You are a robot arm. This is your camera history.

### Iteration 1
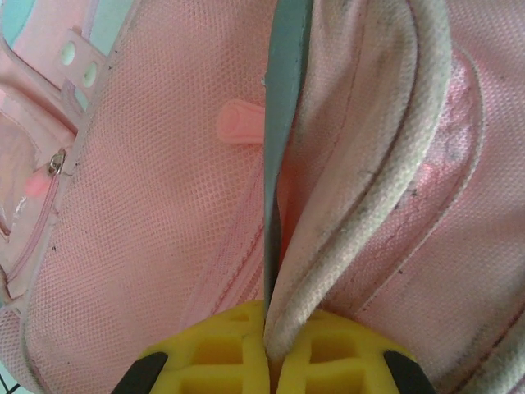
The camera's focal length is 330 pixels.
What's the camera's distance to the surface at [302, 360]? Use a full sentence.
The depth of the surface at [302, 360] is 62 mm.

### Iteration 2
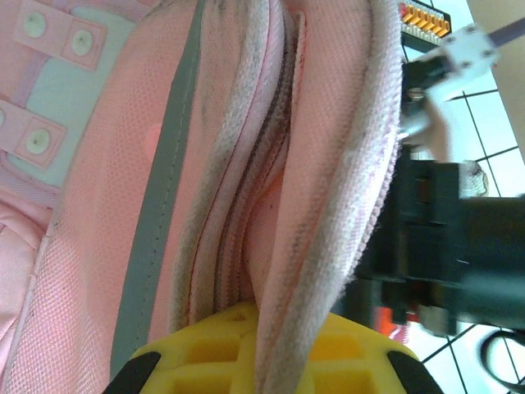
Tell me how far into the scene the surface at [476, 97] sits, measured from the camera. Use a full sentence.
The camera depth at the surface at [476, 97] is 511 mm.
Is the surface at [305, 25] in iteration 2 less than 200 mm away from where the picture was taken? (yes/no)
Yes
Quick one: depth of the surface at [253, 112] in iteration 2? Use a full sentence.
The range from the camera to the surface at [253, 112] in iteration 2 is 79 mm.

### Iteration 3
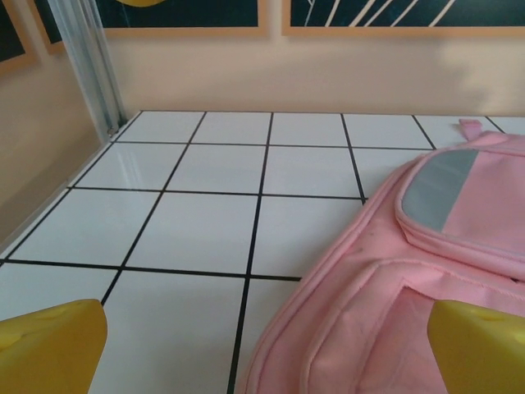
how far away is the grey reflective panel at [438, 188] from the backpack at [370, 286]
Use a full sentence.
The direct distance between the backpack at [370, 286] and the grey reflective panel at [438, 188] works out to 106 mm.
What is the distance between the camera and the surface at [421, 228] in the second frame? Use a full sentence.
The distance between the lens and the surface at [421, 228] in the second frame is 114 mm.
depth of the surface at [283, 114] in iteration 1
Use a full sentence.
Looking through the camera, the surface at [283, 114] in iteration 1 is about 78 mm away.
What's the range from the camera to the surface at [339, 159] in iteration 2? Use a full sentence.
Looking through the camera, the surface at [339, 159] in iteration 2 is about 62 mm away.
